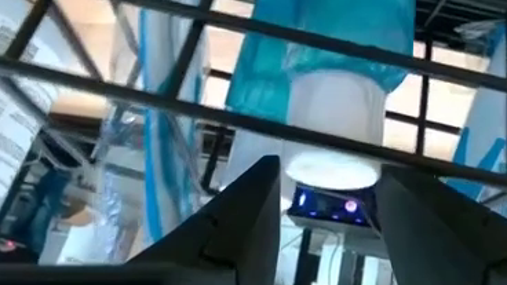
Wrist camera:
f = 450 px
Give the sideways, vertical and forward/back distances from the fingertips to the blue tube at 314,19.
The move is 0cm to the left, 3cm up and 2cm forward.
